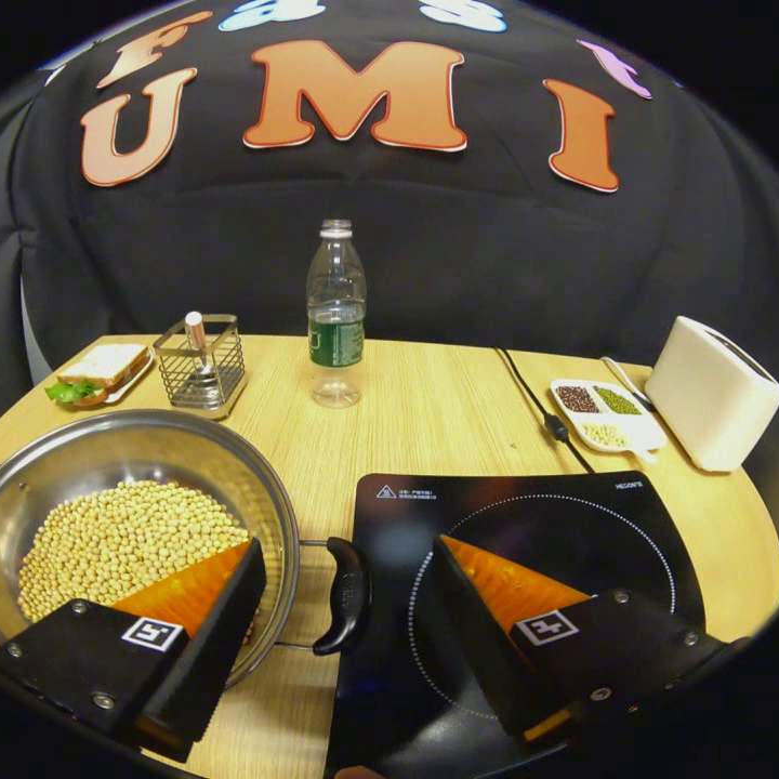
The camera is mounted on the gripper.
Prompt: What would you say the width of the bottle at pixel column 337, row 290 is? Roughly is fine. Tell me briefly.
Response: About 0.06 m.

Prompt: Estimate the distance from the camera to the bottle at pixel column 337, row 290. Roughly is fine. Tell me briefly.
Response: Maybe 0.32 m.

